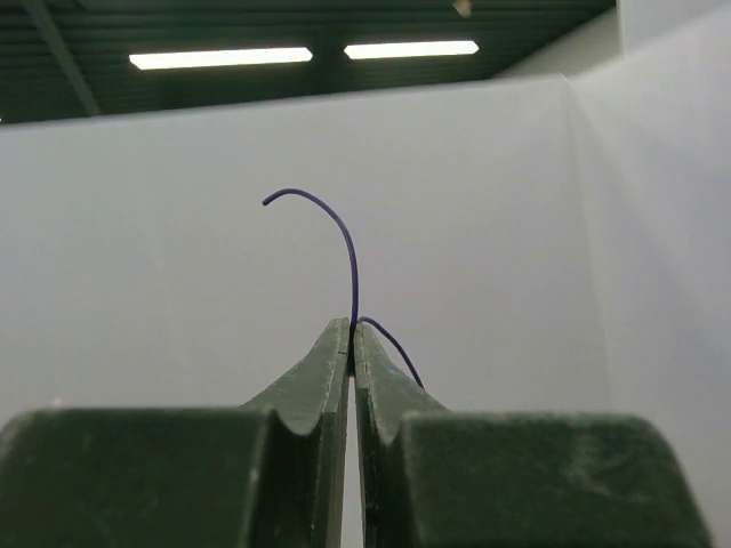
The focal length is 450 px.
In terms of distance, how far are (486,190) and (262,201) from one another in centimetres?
42.6

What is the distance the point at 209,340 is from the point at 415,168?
45.5 centimetres

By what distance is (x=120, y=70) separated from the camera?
114.81 inches

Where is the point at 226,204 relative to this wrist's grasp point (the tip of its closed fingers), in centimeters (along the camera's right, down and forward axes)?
(-19.9, -13.1, 54.1)

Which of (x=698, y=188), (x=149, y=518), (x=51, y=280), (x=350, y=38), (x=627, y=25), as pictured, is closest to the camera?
(x=149, y=518)

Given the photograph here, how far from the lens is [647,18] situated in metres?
0.94

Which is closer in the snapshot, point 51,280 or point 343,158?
point 51,280

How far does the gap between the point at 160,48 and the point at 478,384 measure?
2.89m

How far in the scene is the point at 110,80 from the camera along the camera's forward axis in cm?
303.1

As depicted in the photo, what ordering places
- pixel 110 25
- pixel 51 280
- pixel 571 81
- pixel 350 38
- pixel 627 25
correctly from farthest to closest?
pixel 350 38 → pixel 110 25 → pixel 627 25 → pixel 571 81 → pixel 51 280

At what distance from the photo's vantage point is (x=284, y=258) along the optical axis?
722mm

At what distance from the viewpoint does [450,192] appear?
82.5cm

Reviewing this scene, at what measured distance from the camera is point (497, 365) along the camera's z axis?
2.838 feet

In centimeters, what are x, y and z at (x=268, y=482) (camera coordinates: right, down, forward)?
(-0.6, 1.5, 3.2)

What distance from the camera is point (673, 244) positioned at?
0.78 m

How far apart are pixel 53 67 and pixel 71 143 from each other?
2.82 metres

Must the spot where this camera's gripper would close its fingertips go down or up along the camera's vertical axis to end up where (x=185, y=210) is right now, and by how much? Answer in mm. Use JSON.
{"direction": "up", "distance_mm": 119}

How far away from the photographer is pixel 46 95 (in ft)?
10.01

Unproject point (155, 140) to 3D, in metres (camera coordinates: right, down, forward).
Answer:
(-0.296, -0.203, 0.657)

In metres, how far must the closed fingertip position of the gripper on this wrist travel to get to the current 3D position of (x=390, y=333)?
0.64

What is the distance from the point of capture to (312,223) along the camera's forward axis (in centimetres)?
73.7

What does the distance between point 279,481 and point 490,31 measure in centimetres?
397.4

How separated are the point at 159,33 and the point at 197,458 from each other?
3.15m

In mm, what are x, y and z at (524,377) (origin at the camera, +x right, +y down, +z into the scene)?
(335, 197, 887)

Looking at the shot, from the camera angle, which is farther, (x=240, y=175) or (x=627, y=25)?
(x=627, y=25)

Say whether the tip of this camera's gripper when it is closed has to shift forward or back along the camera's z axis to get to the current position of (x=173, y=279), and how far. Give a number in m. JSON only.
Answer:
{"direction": "forward", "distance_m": 0.516}

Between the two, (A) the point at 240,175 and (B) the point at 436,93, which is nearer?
(A) the point at 240,175
